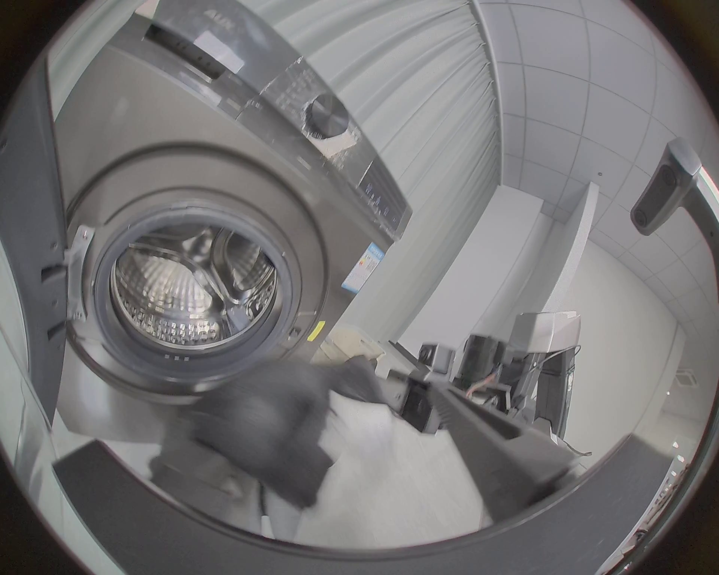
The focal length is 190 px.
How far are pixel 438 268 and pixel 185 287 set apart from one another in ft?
7.537

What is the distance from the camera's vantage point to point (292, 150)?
211mm

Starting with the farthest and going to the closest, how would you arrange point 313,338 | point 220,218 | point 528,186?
point 528,186, point 313,338, point 220,218

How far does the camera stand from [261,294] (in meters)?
0.619

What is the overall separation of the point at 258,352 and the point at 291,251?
0.740 ft

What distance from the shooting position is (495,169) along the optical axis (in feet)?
6.633

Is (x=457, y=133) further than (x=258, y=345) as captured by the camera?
Yes

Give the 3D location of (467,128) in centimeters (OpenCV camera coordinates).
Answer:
(90.9, -133.7, 121.8)

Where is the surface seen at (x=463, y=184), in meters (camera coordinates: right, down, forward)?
(1.011, -1.006, 1.623)

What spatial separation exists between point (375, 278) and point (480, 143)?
1746 mm

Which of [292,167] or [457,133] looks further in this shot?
[457,133]

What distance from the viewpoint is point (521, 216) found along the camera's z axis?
7.082 ft

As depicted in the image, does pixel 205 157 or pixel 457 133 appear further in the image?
pixel 457 133

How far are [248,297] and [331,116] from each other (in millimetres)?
591

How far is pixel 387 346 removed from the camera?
236.5cm

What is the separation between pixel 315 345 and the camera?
475 mm

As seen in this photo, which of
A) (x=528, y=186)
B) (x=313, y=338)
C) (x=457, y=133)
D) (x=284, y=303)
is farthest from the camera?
(x=528, y=186)

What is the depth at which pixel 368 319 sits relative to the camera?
1810 millimetres

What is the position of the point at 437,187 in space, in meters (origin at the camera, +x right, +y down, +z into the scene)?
(0.627, -0.796, 1.383)

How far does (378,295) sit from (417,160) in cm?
109.0

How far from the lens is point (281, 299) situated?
347 millimetres

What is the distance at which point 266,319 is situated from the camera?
0.388 meters

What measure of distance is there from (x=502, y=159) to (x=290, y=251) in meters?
3.088
